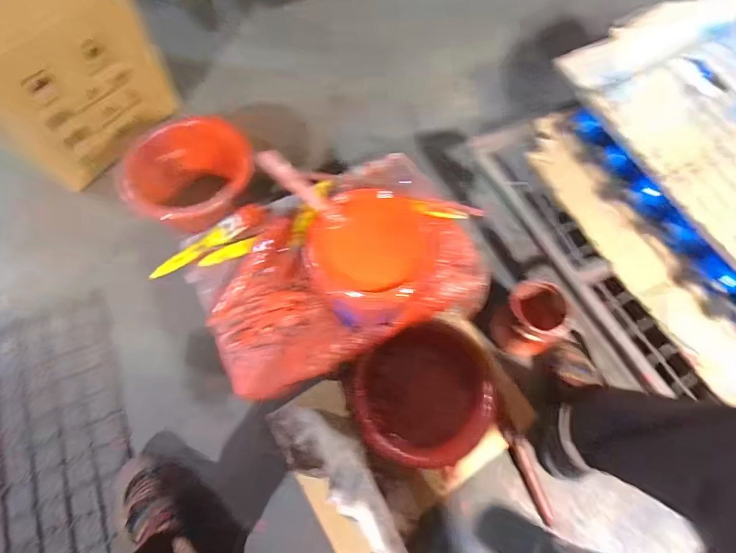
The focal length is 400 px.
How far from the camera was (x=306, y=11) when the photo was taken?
92.9cm

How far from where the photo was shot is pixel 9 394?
0.645 metres

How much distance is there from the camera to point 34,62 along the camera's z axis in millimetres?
777

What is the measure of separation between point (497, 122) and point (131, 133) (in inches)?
33.00

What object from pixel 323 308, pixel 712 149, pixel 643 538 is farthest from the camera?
pixel 712 149

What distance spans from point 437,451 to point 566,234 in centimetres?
42.1

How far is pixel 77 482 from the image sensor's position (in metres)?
0.608

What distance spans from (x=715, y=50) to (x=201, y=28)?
1020mm

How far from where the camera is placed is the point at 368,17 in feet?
3.338

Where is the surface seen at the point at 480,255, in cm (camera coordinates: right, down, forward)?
(22.2, -4.1, 78.8)

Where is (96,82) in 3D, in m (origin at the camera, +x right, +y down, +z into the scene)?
(-0.486, -0.347, 0.718)

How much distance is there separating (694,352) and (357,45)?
0.965 meters

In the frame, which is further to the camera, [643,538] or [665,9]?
[665,9]

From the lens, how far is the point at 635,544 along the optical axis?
0.598 metres

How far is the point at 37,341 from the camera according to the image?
667 mm

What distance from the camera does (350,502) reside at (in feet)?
1.845

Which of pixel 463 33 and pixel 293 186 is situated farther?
pixel 463 33

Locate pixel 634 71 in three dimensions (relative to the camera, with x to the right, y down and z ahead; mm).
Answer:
(467, -358, 702)

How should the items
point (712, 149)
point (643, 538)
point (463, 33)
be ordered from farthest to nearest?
point (463, 33), point (712, 149), point (643, 538)

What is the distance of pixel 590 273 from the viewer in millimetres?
673

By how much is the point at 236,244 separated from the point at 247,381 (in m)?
0.196

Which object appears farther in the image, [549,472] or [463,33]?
[463,33]

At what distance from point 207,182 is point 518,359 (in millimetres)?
657
